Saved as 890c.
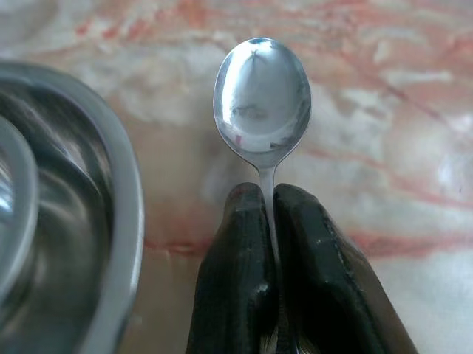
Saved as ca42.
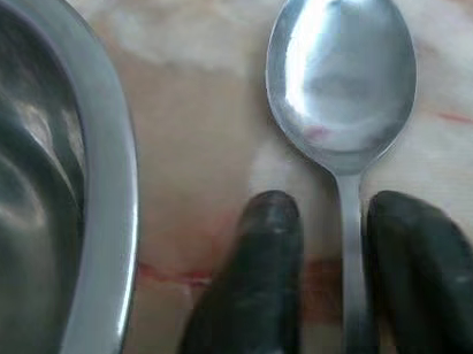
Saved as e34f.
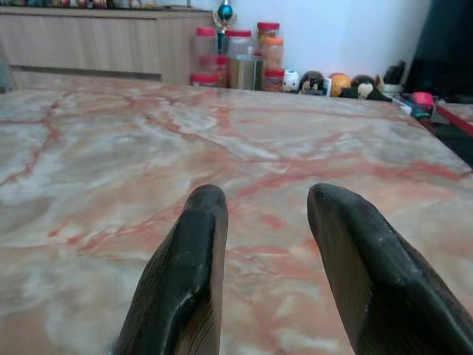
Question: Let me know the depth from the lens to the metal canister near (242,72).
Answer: 109.2 centimeters

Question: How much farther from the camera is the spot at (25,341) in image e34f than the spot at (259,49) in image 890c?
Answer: 5.4 centimeters

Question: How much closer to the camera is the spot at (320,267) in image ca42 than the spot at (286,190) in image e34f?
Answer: 23.7 centimeters

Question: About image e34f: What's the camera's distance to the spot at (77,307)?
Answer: 20.0 centimeters

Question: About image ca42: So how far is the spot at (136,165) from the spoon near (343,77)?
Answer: 8.0 centimeters

